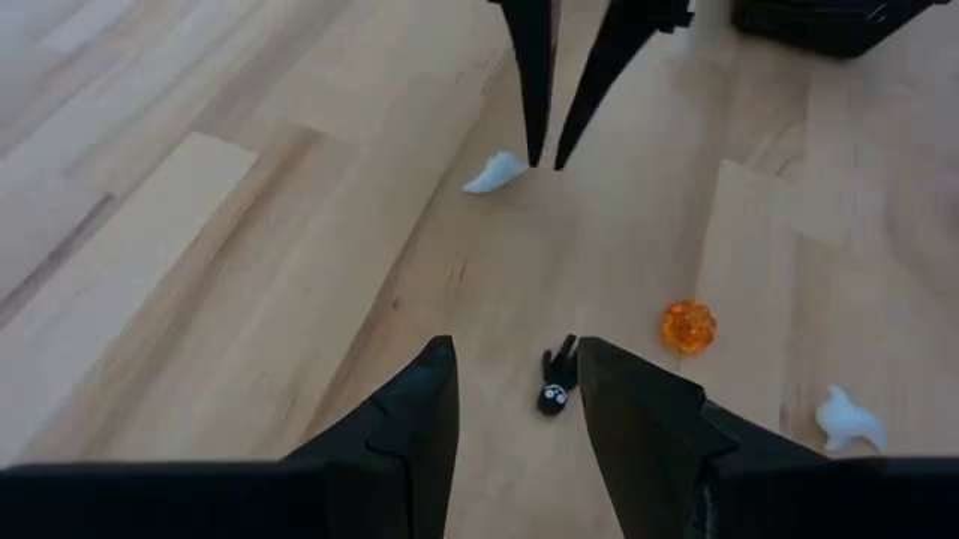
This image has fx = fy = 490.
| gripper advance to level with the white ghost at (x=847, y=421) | 7.5 centimeters |
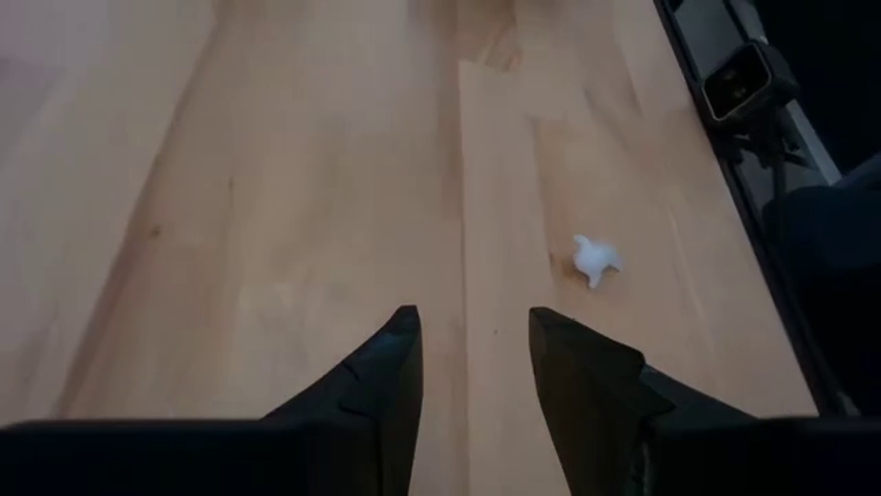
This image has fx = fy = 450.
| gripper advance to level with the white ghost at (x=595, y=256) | 12.0 centimeters |
